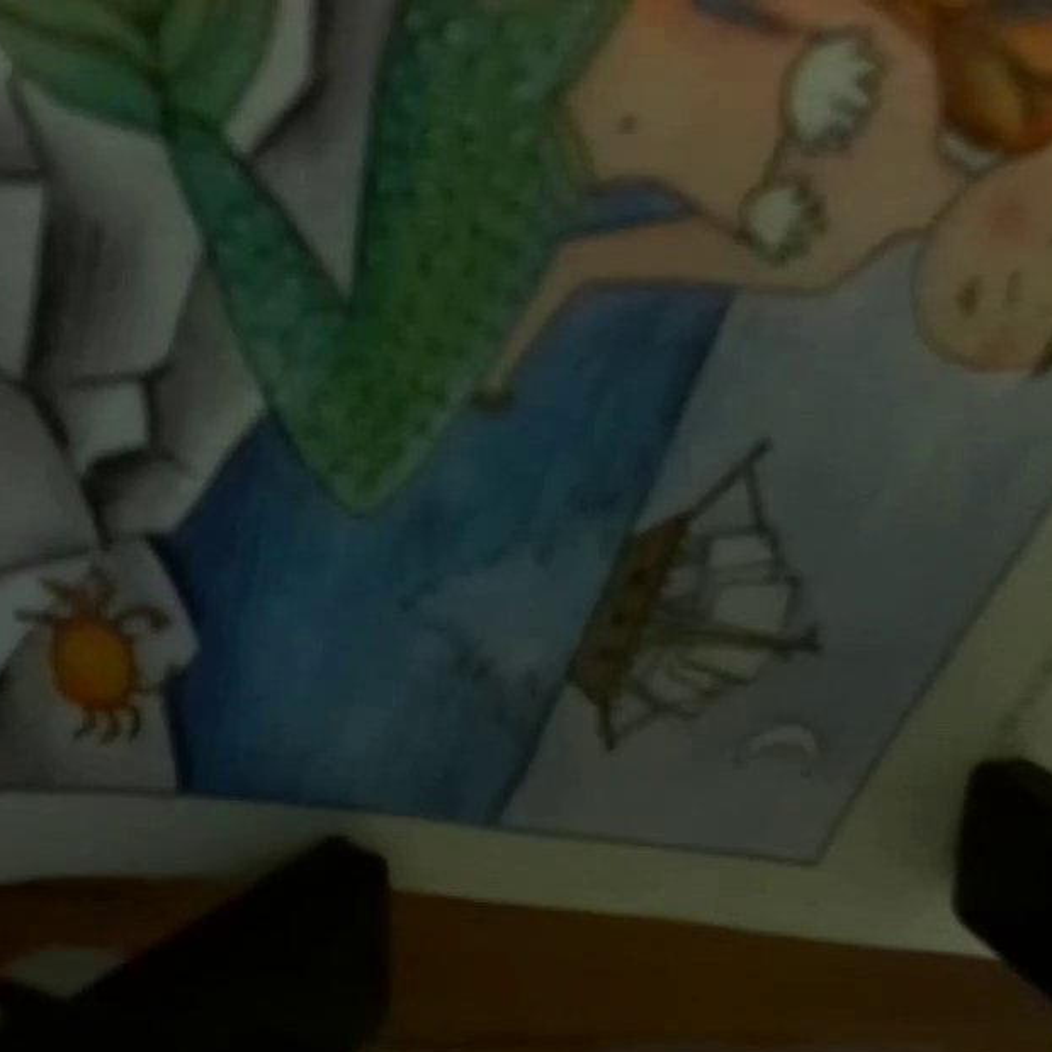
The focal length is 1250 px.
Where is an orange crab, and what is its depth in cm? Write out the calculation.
Pixel: (94, 665)
Opposite edges: (53, 676), (171, 621)
Size in the image = √((171 − 53)² + (676 − 621)²) = 130 px
Actual size ≈ 1.2 cm
Depth = focal length × actual size ÷ size in the image = 1250 × 1.2 ÷ 130 = 11.5 cm
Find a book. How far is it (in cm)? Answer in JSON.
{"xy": [495, 435], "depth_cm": 11.6}
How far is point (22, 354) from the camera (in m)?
0.102
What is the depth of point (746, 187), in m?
0.108
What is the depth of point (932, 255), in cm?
11.5
